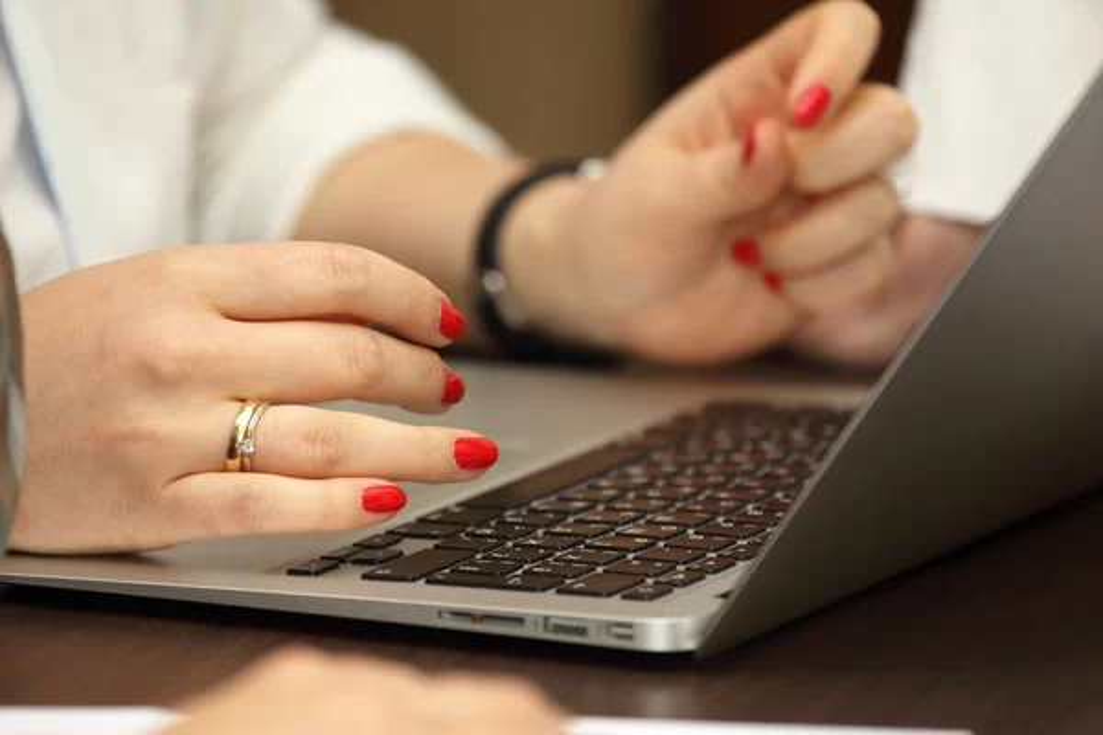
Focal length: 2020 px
1. What's the span of the keyboard key at x=497, y=581 along its longest direction?
Options: 2 cm | 6 cm | 4 cm
4 cm
2. How long is the gold ring at x=245, y=436 in reality?
2 cm
